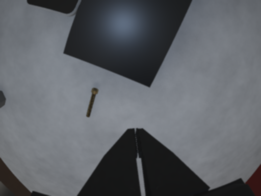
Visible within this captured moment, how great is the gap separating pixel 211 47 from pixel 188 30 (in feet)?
0.112

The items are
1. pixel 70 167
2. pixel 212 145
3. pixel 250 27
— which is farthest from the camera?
pixel 70 167

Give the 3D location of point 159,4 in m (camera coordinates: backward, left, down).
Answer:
(-0.083, -0.022, -0.070)

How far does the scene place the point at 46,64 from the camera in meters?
0.133

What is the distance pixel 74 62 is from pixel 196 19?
0.136m

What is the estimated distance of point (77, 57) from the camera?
0.331 ft

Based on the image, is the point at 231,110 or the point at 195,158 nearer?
the point at 231,110

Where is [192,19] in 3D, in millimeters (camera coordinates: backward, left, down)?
(-112, -63, -80)

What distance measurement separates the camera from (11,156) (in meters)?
0.221

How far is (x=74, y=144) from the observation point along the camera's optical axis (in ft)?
0.600

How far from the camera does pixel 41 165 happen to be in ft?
0.718

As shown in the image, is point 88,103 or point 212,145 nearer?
point 88,103

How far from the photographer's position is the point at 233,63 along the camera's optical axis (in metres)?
0.129

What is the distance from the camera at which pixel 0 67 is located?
13.0 centimetres

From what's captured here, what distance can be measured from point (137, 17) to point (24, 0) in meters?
0.145

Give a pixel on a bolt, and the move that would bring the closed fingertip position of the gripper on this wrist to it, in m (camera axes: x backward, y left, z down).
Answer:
[92, 101], offset (-0.026, 0.047, -0.026)

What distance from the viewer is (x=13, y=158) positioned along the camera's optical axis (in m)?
0.224

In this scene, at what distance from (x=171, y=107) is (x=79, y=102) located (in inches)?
4.31
